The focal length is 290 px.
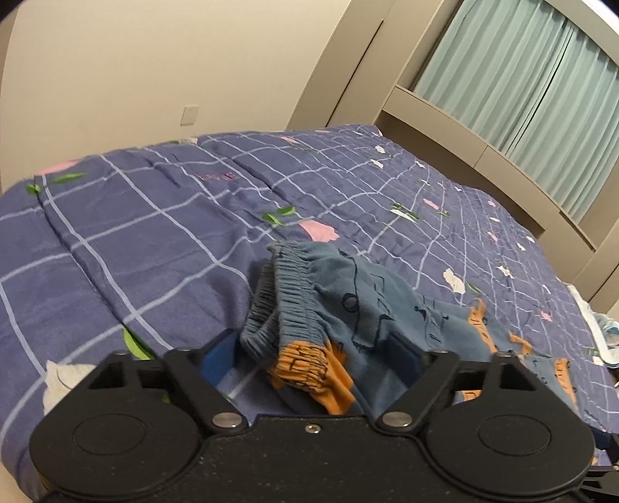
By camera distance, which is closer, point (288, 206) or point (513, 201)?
point (288, 206)

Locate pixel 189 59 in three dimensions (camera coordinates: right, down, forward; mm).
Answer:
(-510, -852, 883)

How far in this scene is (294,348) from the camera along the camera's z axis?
12.9 cm

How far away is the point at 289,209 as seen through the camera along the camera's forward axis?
0.298 meters

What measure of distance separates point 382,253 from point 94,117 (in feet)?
3.505

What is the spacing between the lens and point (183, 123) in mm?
1109

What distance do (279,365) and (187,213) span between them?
0.502 feet

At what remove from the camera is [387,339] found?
142 mm

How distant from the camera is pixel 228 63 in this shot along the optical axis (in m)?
1.068

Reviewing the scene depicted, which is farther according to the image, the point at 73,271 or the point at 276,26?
the point at 276,26

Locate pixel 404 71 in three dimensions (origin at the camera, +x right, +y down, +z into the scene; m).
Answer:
(0.588, -1.266, 1.501)

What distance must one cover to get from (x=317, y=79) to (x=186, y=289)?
200.3 cm

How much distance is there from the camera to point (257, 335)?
14.5 centimetres

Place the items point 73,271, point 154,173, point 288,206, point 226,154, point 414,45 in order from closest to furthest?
point 73,271
point 154,173
point 288,206
point 226,154
point 414,45

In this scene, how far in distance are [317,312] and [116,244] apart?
13.7 cm

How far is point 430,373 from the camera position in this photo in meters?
0.081

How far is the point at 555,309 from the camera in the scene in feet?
1.688

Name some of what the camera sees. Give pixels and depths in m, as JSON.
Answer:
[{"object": "purple quilt", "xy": [155, 232], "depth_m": 0.183}, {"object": "gathered elastic waistband", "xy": [294, 306], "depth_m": 0.149}, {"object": "socket", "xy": [190, 115], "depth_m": 1.111}]
